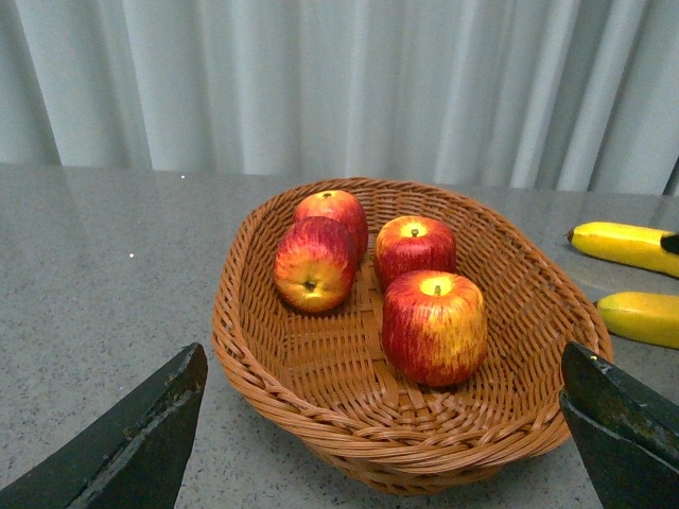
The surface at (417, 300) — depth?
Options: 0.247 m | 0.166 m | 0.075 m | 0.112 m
0.247 m
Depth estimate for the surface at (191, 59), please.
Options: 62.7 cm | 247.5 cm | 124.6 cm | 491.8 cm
62.7 cm
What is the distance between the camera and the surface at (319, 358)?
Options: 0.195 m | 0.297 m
0.297 m
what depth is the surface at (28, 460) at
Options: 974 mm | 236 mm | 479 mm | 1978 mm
236 mm
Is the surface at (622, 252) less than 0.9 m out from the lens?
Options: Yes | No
Yes
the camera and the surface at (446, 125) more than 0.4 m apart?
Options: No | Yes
Yes
